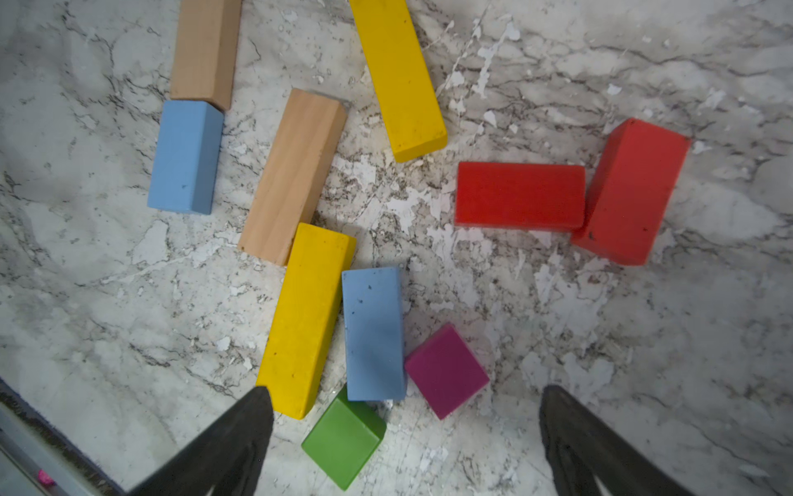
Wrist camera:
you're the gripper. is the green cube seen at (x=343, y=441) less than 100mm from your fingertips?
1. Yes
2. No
1

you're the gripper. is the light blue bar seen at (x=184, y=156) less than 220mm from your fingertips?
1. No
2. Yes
2

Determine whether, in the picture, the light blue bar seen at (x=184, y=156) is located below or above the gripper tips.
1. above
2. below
1

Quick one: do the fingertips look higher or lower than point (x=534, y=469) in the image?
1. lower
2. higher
2

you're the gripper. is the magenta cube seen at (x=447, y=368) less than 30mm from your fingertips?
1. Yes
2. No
2

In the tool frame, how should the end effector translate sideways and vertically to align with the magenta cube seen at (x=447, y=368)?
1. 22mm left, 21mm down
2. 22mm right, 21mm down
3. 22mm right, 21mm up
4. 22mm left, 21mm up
2

